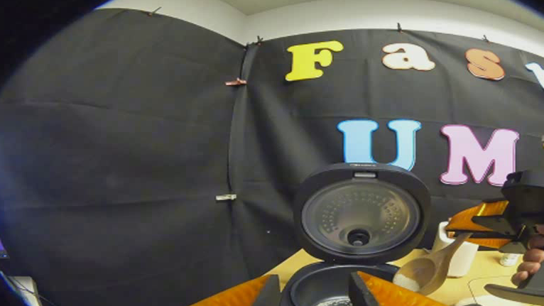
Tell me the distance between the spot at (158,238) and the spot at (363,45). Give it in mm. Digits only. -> 1349
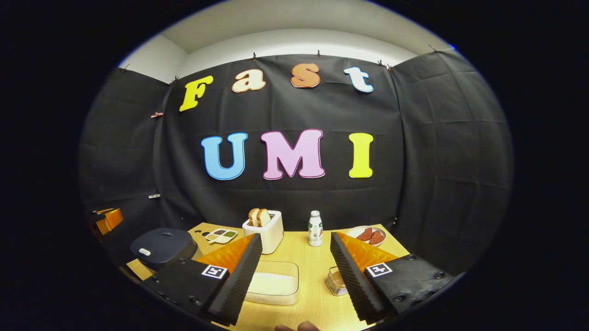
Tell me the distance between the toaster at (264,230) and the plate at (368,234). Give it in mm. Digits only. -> 494
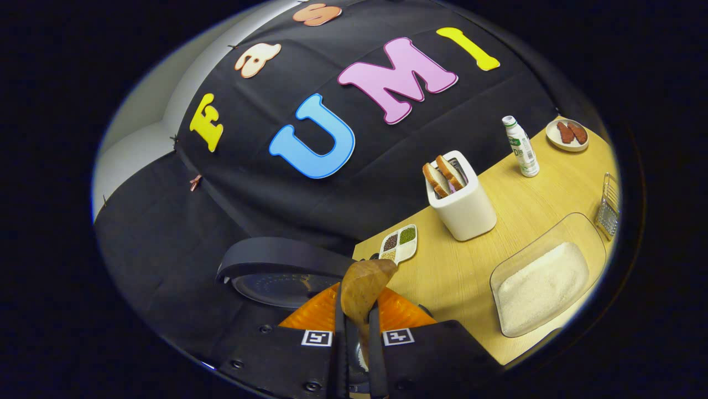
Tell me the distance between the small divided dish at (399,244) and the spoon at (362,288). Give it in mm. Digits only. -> 502
